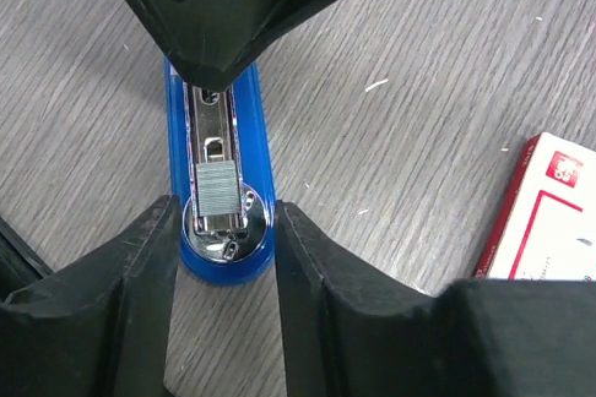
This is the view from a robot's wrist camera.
**Question:** Is the target, the box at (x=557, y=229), left or right of where the fingers are?
(A) left
(B) right
**Answer:** (B)

